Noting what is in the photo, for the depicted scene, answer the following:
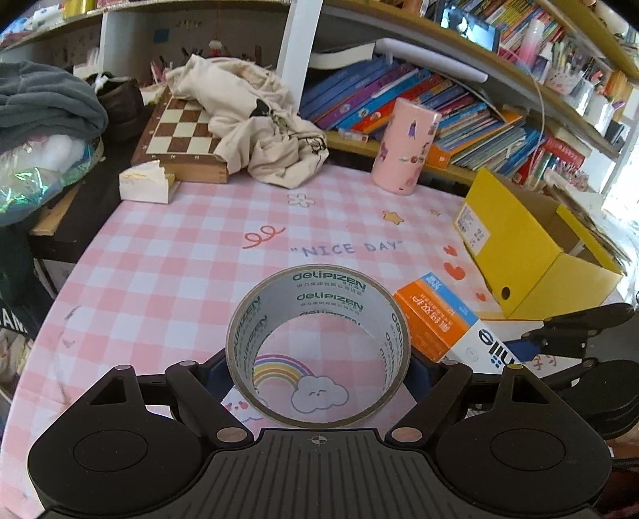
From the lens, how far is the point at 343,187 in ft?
1.565

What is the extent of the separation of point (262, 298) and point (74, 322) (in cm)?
20.7

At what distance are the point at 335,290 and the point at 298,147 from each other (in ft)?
1.273

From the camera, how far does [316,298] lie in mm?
159

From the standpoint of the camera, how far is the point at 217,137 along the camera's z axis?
1.231 ft

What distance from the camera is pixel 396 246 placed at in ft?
1.272

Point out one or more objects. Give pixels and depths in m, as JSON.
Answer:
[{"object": "beige cloth", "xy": [256, 120], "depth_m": 0.375}, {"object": "small white box", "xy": [144, 186], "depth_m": 0.328}, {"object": "chessboard", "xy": [184, 136], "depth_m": 0.366}, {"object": "yellow box", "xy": [531, 248], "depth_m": 0.299}]

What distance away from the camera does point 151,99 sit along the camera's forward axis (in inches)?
15.89

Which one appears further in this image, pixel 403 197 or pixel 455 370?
pixel 403 197

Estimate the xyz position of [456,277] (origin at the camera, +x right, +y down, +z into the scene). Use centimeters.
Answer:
(18.1, 0.3, 37.0)

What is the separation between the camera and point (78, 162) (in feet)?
0.938

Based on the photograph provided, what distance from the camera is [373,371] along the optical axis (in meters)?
0.244

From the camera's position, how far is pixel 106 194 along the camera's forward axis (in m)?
0.309

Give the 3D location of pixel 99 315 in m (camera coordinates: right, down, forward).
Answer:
(-0.200, 0.036, 0.215)

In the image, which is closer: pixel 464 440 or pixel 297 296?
pixel 464 440

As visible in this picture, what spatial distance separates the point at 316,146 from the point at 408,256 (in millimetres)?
243

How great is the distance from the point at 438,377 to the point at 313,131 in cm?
45.7
